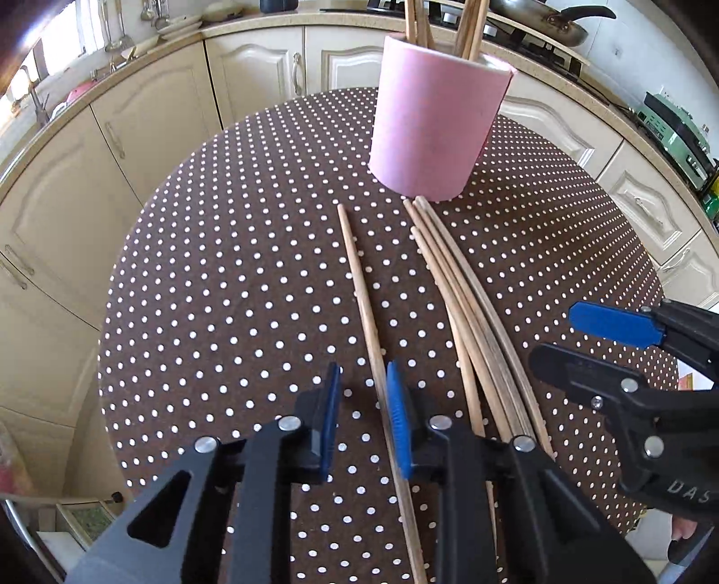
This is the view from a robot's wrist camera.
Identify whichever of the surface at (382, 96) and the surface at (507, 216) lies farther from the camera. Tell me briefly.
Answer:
Farther: the surface at (507, 216)
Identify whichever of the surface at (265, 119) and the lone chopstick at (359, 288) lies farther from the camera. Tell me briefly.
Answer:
Farther: the surface at (265, 119)
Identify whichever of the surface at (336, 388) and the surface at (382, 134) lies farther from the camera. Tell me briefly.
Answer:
Farther: the surface at (382, 134)
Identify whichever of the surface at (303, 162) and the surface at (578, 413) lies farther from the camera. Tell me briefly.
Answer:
Farther: the surface at (303, 162)
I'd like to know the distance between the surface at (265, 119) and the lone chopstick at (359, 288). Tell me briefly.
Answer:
Just about 0.227 m.
